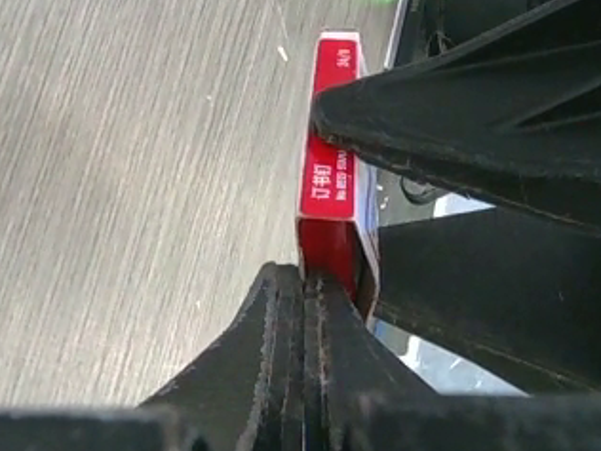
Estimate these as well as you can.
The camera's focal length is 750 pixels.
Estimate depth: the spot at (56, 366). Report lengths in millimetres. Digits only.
224
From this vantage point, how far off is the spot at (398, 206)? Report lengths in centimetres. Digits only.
43.4
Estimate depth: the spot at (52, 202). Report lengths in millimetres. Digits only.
216
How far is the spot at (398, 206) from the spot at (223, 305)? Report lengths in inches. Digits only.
6.7
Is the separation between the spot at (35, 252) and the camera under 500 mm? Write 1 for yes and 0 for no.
1
